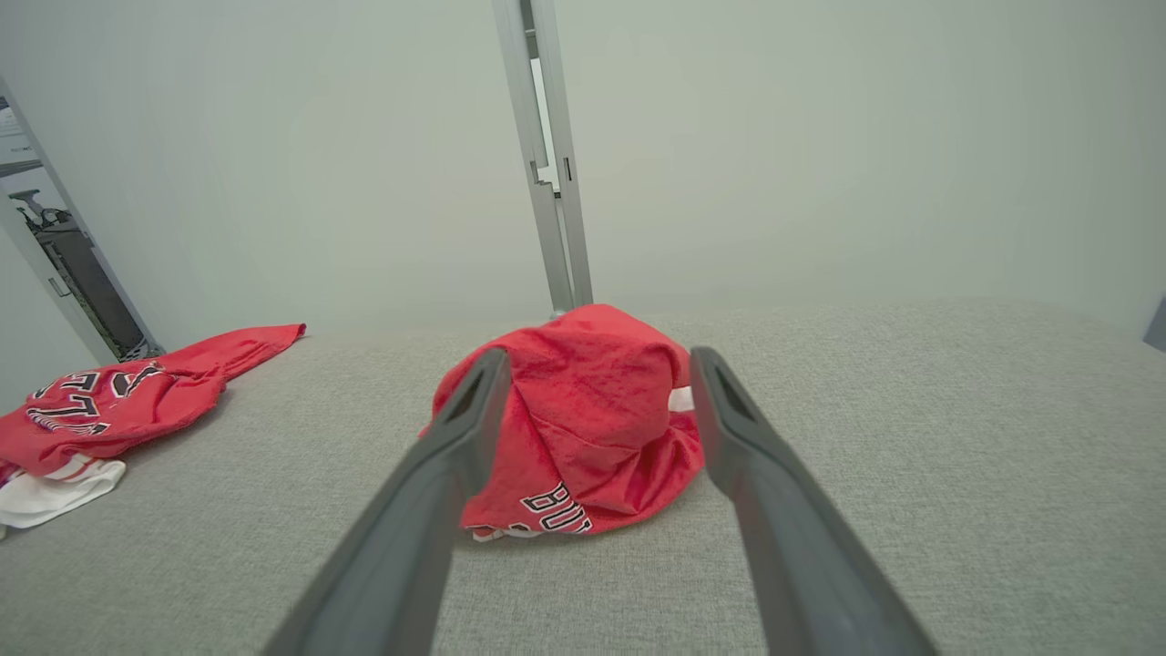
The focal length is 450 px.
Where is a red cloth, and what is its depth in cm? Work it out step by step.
Position in the image: (597, 461)
Edges: (545, 325), (598, 531)
Size in pixels = √((598 - 545)² + (531 - 325)²) = 213 px
True size ≈ 11.2 cm
Depth = focal length × true size / size in pixels = 450 × 11.2 / 213 = 23.7 cm
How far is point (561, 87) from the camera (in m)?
0.66
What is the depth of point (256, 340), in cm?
52.8
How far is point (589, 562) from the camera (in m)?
0.23
